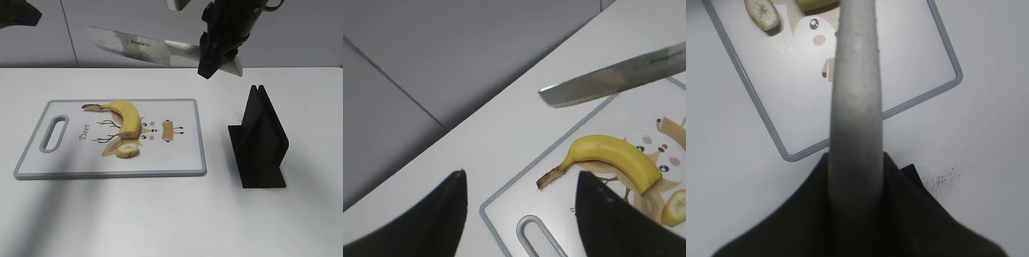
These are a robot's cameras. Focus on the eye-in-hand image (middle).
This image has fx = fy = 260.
Could you tell me how far to the left or right the banana located at 622,157 is from the fingers?

Right: 13.7 cm.

how far ahead along the gripper direction is the banana located at 622,157

About 21.1 cm.

